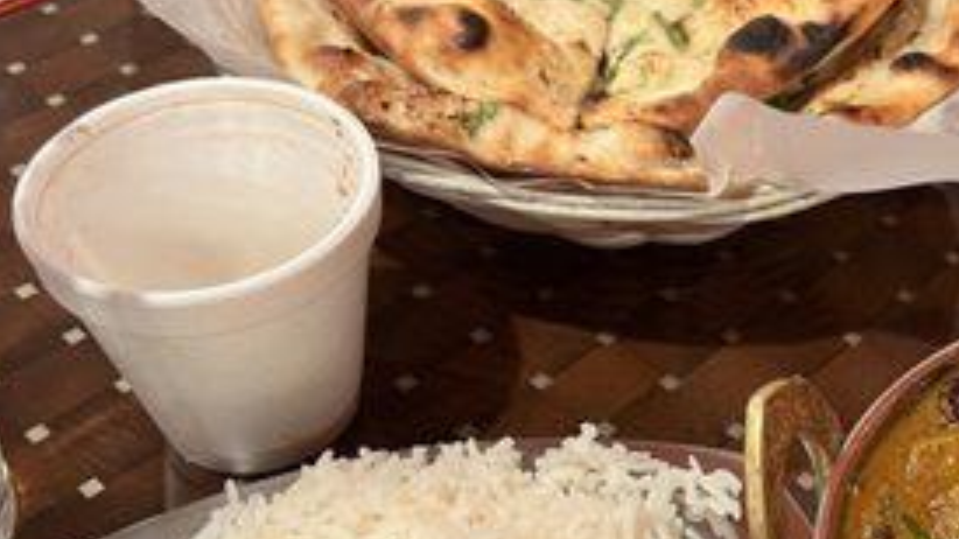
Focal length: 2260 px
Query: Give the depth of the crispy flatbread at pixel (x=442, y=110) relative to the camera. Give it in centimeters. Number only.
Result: 56
